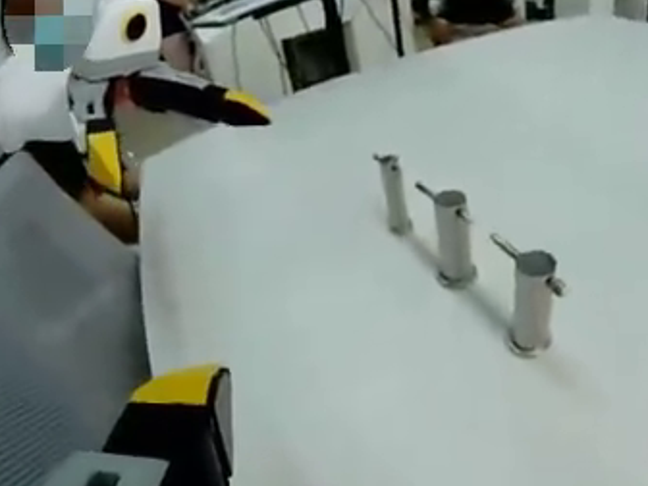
Say the depth of pixel (290, 33).
A: 1928.1 centimetres
B: 191.9 centimetres
C: 893.5 centimetres
D: 414.0 centimetres
-> B
What's the distance to pixel (220, 319) from the camera position?
A: 29.4 centimetres
B: 16.0 centimetres
C: 8.7 centimetres
D: 4.7 centimetres
-> A
Please tell me whether pixel (303, 126) or pixel (521, 324) is farther from the camera.
A: pixel (521, 324)
B: pixel (303, 126)
-> B
How far is pixel (220, 319) away from pixel (301, 224)?
A: 5.9 centimetres
B: 11.3 centimetres
C: 21.6 centimetres
-> B
Tell me which of pixel (301, 224) and pixel (321, 415) sits nearer to the lens.
A: pixel (321, 415)
B: pixel (301, 224)
-> A
the depth at pixel (567, 89)?
A: 70.4 centimetres
B: 110.9 centimetres
C: 28.4 centimetres
D: 44.7 centimetres
-> D
